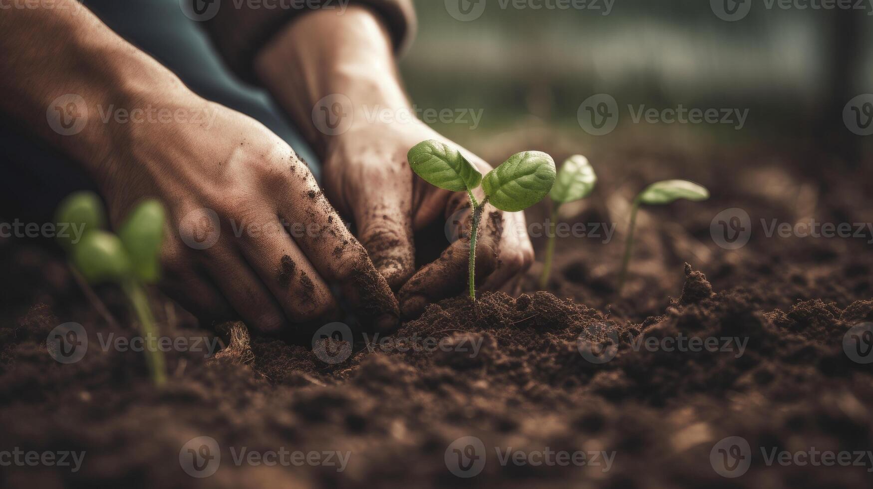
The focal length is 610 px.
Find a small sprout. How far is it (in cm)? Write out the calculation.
Location: (120, 258)
Edge pixels: (90, 192), (165, 380)
Size in pixels = √((165 - 90)² + (380 - 192)²) = 202 px
Physical size ≈ 7.0 cm
Distance from the camera = focal length · physical size / size in pixels = 610 · 7.0 / 202 = 21.1 cm
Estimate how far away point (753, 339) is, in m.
0.28
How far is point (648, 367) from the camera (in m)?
0.27
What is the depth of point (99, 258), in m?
0.20
